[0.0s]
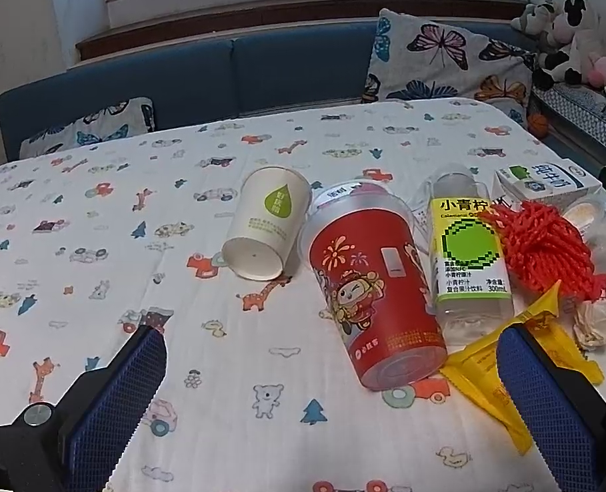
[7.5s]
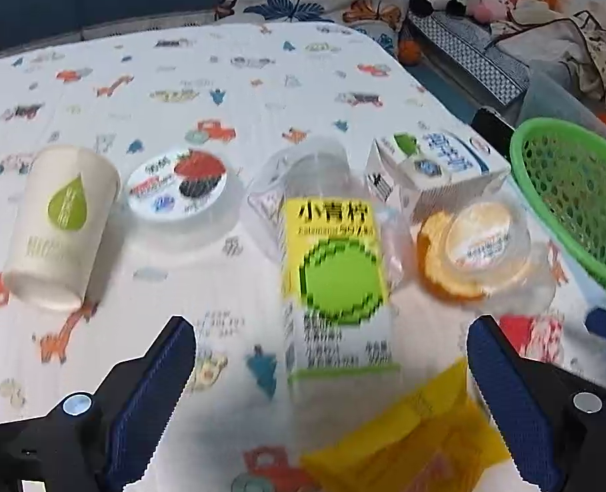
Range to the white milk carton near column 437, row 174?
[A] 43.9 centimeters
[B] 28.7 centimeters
[B]
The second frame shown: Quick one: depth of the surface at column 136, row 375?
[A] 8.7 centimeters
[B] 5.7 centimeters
[A]
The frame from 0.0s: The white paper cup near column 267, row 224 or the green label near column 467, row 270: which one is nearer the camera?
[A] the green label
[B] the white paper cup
[A]
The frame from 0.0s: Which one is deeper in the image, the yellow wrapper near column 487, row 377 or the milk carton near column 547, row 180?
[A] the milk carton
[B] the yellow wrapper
[A]
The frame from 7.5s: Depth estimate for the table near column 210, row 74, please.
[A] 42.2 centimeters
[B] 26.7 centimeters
[A]
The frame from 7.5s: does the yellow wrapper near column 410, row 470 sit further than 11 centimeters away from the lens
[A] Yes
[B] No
[A]
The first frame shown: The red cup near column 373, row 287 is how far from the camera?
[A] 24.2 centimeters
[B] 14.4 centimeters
[A]
